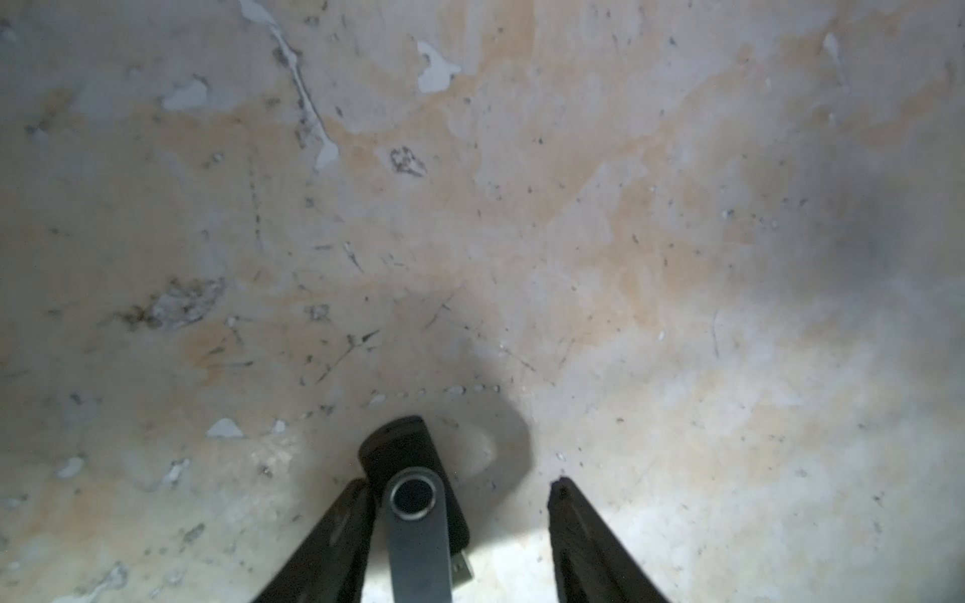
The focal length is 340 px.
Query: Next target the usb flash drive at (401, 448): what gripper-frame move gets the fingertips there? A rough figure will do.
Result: 18 mm left / 16 mm up / 1 mm forward.
